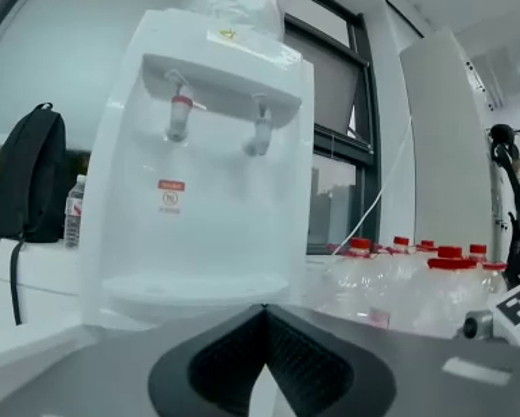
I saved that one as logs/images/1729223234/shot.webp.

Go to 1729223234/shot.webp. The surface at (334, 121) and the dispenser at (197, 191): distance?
It comes to 135.2 centimetres.
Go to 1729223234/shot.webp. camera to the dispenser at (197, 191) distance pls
I'd estimate 26.7 centimetres.
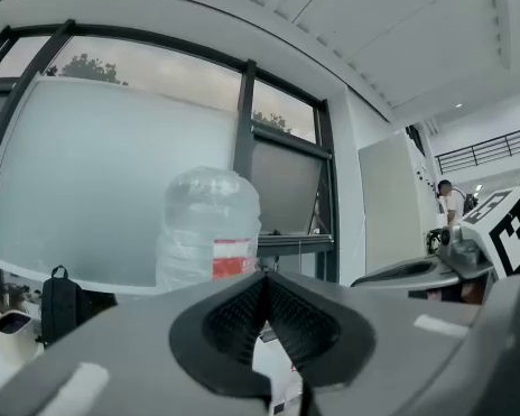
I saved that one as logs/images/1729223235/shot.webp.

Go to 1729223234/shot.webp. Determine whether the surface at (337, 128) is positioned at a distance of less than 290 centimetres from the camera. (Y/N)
Y
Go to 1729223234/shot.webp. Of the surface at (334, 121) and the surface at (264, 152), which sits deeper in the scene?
The surface at (334, 121) is deeper.
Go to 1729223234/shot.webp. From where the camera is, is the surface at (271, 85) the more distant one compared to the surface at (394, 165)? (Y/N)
N
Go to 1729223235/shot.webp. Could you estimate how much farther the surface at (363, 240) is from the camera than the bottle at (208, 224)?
Close to 81.8 centimetres.
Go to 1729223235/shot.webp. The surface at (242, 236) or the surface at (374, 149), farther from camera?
Farther: the surface at (374, 149)
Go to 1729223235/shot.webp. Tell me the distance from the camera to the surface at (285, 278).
It's roughly 9.9 centimetres from the lens.
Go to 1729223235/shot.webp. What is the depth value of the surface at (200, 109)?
Its depth is about 100.5 centimetres.
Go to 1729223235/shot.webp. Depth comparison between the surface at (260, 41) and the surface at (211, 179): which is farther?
Farther: the surface at (260, 41)
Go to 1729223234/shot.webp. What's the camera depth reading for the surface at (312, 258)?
100.9 centimetres or so.
